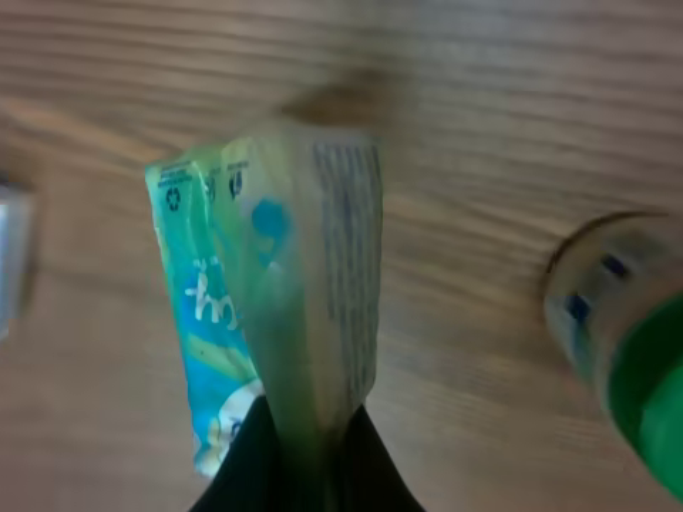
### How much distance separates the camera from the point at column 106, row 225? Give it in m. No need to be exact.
0.20m.

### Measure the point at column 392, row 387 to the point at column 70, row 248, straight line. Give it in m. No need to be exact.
0.16m.

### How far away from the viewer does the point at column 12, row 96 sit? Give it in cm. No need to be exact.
19cm.

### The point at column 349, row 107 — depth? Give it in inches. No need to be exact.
7in.

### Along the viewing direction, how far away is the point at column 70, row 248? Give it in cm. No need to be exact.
21cm.

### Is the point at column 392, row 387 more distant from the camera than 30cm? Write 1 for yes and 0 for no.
0

